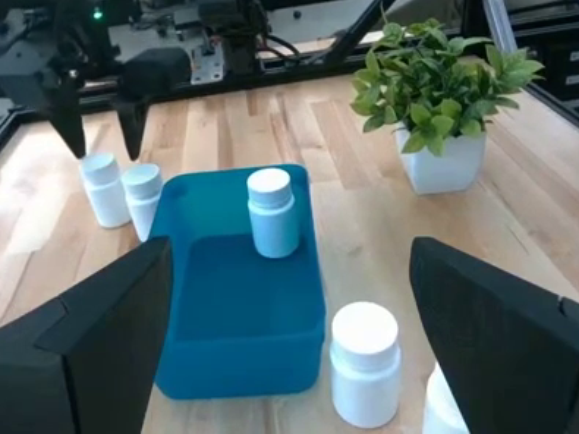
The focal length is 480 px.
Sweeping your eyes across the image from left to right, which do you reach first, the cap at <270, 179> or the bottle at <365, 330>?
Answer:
The cap
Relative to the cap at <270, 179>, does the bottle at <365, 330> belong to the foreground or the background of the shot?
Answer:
The foreground
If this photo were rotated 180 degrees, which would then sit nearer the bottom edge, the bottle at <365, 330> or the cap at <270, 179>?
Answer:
The cap
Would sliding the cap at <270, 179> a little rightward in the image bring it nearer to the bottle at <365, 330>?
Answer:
Yes
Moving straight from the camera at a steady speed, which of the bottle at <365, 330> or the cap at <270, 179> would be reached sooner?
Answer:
The bottle
